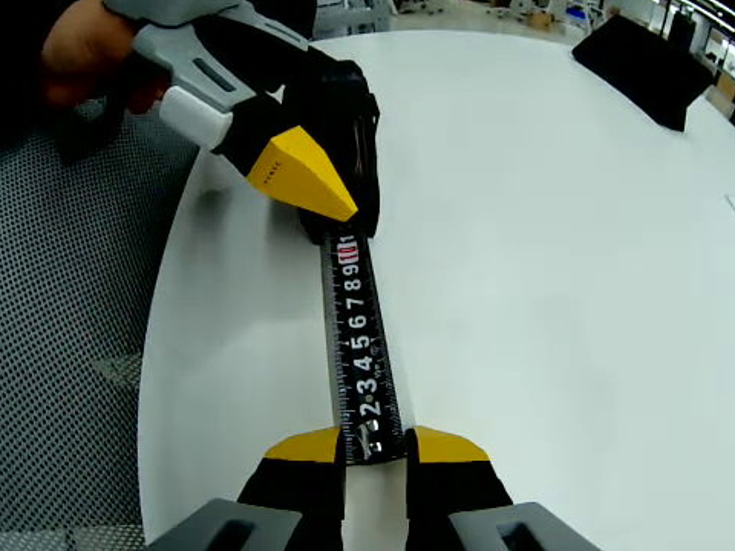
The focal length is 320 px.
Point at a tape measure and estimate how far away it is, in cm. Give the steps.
Location: (354, 326)
Edge pixels: (328, 350), (384, 340)
Span in pixels = √((384 − 328)² + (350 − 340)²) = 57 px
Real span ≈ 2.3 cm
Distance from the camera = focal length × real span ÷ span in pixels = 320 × 2.3 ÷ 57 = 12.9 cm
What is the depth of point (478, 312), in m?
0.15
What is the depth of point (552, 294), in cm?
15.2
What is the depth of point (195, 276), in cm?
17.2
